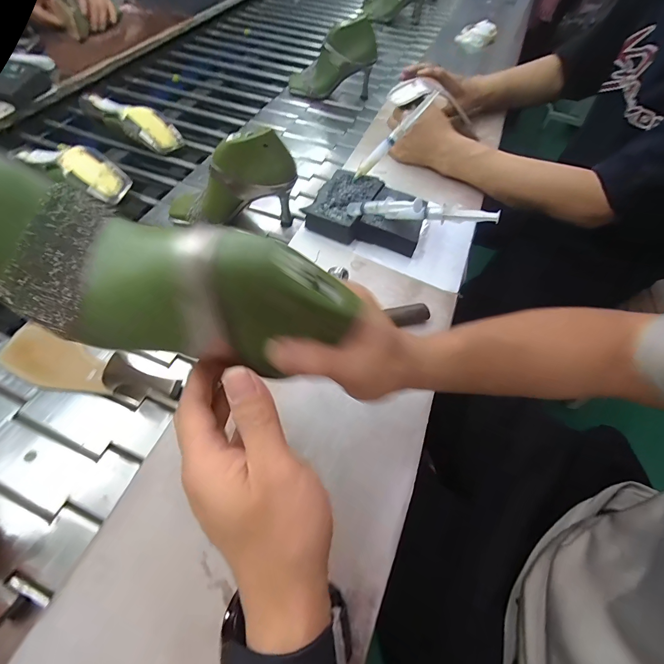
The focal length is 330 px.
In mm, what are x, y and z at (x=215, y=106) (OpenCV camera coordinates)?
(-289, -562, 835)

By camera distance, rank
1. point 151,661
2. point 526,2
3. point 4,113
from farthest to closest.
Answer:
point 526,2 → point 4,113 → point 151,661

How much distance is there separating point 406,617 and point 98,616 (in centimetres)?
33.2

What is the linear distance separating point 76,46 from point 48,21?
9.8cm

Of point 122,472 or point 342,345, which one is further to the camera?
point 122,472

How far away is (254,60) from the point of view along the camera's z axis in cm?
98.9

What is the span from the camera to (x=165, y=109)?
82.4 centimetres

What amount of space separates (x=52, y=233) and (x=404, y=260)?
0.40 m

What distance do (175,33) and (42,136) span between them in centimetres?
57.7

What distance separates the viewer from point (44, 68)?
769 mm

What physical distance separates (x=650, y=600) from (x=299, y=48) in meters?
1.38

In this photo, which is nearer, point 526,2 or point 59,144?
point 59,144

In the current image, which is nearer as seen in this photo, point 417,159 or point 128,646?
point 128,646

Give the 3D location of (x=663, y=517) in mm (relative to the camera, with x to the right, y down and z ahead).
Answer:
(289, 162, 292)

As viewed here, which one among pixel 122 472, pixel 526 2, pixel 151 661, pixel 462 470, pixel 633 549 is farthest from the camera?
pixel 526 2

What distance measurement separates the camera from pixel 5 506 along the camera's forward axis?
349 millimetres

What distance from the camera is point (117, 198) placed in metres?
0.58

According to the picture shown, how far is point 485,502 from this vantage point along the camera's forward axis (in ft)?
1.56

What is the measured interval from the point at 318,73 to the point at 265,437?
934 mm

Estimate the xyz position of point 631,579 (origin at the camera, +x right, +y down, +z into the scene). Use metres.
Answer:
(0.247, 0.204, 0.276)

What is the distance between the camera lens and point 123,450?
384 millimetres

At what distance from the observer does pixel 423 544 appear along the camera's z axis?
0.47 meters

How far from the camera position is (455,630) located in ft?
1.33
